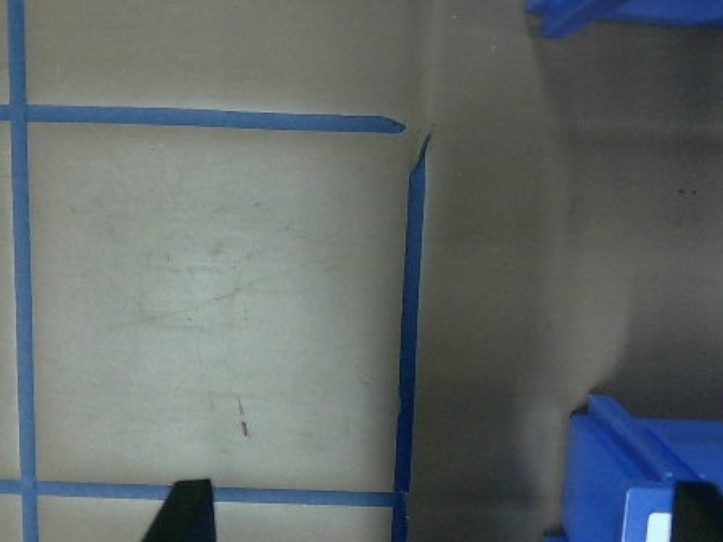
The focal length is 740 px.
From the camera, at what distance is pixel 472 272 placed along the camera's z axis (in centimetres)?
45.9

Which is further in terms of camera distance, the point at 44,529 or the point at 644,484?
the point at 44,529

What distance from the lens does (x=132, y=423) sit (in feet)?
1.566

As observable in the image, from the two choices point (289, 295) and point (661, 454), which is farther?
point (289, 295)

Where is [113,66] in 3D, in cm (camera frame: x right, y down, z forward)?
(-14.7, -12.2, 44.2)

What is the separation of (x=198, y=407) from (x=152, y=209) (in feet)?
0.421

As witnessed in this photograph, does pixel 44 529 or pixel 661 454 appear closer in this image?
pixel 661 454

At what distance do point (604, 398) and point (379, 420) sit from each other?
5.56 inches

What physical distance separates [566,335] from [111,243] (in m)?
0.287

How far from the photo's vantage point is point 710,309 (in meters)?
0.461

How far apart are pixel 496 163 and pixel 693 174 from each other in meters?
0.119

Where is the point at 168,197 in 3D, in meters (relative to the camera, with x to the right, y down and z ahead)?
(-0.118, -0.045, 0.454)

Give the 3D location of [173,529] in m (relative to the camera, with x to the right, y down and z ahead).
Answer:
(-0.031, 0.042, 0.123)

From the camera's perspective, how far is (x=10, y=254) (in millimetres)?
461

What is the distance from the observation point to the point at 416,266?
45.9cm

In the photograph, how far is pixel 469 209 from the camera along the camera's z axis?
453 mm

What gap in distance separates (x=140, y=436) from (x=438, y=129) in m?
0.269

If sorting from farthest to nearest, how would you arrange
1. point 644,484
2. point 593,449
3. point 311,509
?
point 311,509 > point 593,449 > point 644,484

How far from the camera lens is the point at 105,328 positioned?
18.40 inches

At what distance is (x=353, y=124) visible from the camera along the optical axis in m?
0.446

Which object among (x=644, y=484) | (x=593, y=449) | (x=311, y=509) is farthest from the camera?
(x=311, y=509)

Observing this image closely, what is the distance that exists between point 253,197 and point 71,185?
0.111 metres

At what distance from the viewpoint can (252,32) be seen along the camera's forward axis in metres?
0.438
